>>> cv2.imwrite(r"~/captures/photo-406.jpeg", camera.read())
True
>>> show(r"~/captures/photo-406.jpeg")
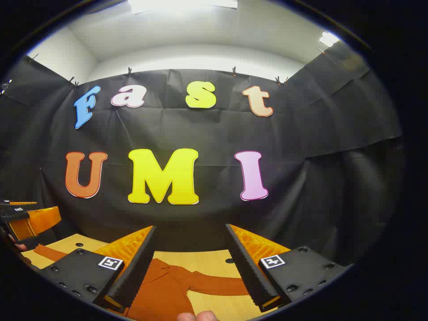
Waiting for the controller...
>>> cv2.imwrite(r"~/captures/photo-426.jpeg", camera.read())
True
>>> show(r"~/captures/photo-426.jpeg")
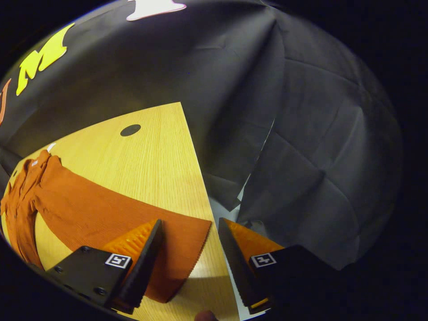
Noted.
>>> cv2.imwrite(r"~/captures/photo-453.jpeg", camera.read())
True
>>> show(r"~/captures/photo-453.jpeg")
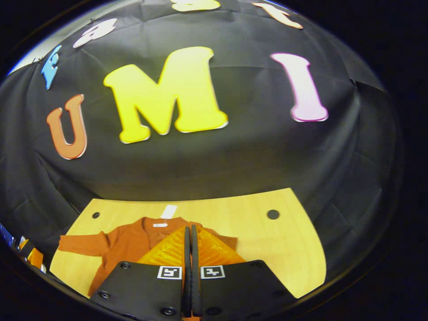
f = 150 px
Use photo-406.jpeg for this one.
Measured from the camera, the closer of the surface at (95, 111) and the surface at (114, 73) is the surface at (95, 111).
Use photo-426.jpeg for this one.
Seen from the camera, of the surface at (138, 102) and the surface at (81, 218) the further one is the surface at (138, 102).
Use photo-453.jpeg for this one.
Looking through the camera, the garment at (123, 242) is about 364 mm away.
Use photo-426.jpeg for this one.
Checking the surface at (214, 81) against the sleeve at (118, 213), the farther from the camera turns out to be the surface at (214, 81).
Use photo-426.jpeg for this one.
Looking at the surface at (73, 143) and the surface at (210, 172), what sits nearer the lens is the surface at (73, 143).
